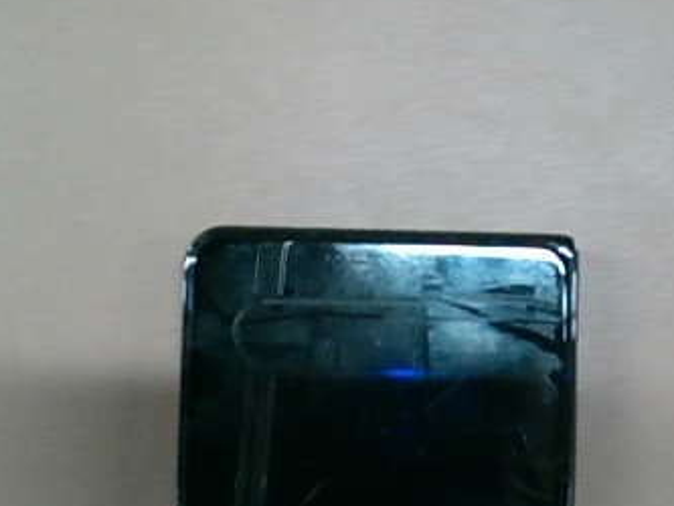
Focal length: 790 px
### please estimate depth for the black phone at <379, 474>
Maybe 13.6 centimetres.

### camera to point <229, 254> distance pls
14.1 centimetres from the camera.

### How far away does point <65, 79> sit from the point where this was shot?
Roughly 15.5 centimetres from the viewpoint.

